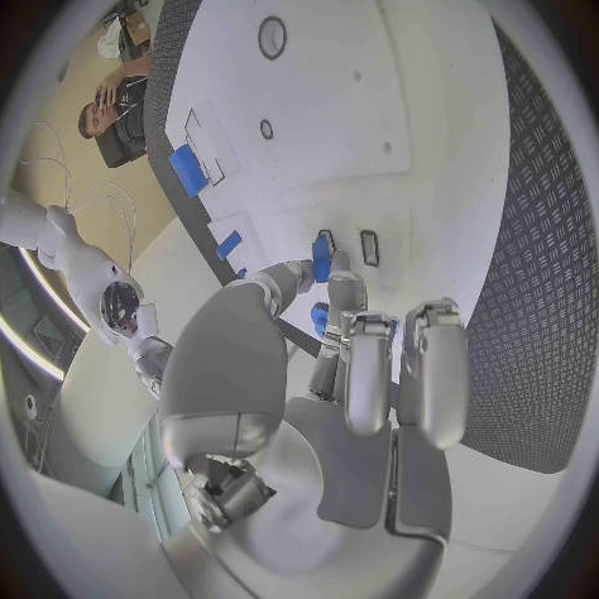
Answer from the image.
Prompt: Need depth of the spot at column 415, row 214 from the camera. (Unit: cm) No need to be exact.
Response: approximately 8 centimetres

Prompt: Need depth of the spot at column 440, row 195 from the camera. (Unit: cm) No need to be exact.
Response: approximately 6 centimetres

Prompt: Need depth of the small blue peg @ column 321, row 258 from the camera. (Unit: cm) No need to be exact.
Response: approximately 12 centimetres

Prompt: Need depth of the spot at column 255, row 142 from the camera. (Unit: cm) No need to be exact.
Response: approximately 11 centimetres

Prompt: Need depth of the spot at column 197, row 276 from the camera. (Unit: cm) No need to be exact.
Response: approximately 136 centimetres

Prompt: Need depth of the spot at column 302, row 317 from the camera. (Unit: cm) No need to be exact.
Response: approximately 29 centimetres

